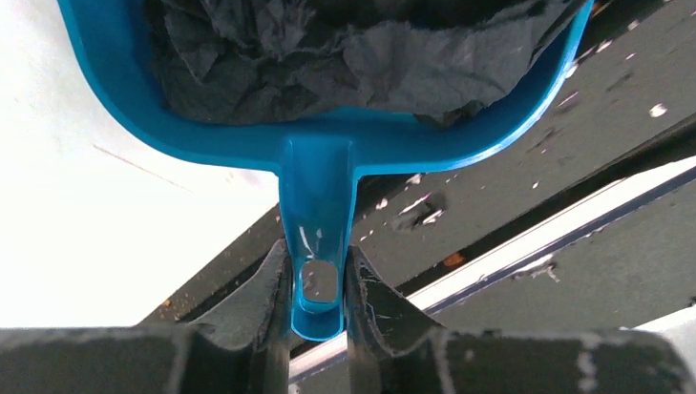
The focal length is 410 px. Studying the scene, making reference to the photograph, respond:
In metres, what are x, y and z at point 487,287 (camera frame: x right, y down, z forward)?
(0.062, 0.040, 0.184)

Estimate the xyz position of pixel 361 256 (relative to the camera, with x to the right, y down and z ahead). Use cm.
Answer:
(0.4, 1.8, 12.8)

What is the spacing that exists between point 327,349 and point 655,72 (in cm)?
18.5

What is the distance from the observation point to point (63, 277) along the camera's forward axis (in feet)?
0.722

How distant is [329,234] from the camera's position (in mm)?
119

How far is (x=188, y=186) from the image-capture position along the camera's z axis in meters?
0.180

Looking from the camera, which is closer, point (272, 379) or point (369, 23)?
point (272, 379)

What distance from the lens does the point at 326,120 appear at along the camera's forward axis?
0.117 m

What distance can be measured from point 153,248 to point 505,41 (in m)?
0.185

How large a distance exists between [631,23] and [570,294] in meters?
0.108

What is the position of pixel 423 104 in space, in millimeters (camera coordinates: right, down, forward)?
(17, -21, 93)

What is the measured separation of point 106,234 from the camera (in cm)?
20.0

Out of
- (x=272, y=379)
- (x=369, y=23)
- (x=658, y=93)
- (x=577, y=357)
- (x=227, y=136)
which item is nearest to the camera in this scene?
(x=577, y=357)

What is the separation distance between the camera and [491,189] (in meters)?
0.163

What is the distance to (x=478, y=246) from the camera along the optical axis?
179mm

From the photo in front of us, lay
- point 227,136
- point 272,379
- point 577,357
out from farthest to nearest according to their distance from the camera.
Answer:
point 227,136 > point 272,379 > point 577,357

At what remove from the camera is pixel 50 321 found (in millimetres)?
243

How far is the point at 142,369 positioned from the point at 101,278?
0.733ft

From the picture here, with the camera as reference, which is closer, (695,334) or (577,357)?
(577,357)

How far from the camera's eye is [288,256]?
0.125 metres

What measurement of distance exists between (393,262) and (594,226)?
81 mm

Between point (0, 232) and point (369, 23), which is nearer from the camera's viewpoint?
point (369, 23)

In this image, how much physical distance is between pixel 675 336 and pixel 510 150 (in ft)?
0.394
